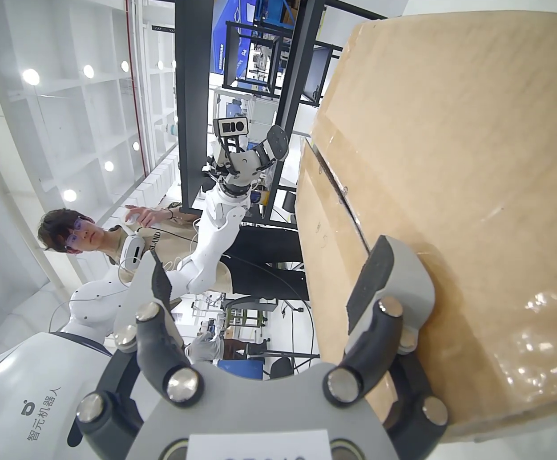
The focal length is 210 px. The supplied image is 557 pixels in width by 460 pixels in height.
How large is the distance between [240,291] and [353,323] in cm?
87.9

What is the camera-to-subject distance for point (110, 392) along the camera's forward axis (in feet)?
0.197

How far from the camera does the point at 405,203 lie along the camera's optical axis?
105 mm

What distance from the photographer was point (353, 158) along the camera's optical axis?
0.537ft

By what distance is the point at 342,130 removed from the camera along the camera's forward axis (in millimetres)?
189

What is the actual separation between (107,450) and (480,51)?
0.173 metres

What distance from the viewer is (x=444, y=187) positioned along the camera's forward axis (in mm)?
84

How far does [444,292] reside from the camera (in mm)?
78

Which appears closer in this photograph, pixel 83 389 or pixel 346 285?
pixel 346 285

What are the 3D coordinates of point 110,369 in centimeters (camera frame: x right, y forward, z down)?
(-5.4, 6.6, 4.5)

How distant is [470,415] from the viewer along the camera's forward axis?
6.0 cm

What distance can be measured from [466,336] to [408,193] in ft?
0.207

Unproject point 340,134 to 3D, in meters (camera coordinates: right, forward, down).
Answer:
(0.055, 0.193, -0.084)

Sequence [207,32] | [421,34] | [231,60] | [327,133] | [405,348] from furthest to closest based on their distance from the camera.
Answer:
[231,60], [207,32], [327,133], [421,34], [405,348]

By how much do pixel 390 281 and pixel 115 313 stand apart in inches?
23.75

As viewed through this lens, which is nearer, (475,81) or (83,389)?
(475,81)

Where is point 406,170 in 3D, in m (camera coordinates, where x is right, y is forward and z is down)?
(0.064, 0.107, -0.029)

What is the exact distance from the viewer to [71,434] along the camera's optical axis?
10.98 inches

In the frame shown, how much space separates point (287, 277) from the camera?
967 millimetres

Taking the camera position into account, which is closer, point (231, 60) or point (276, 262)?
point (276, 262)

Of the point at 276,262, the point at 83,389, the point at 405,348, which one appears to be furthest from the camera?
the point at 276,262

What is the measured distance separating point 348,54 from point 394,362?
0.838 feet

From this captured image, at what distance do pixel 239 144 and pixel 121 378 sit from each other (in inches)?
17.26
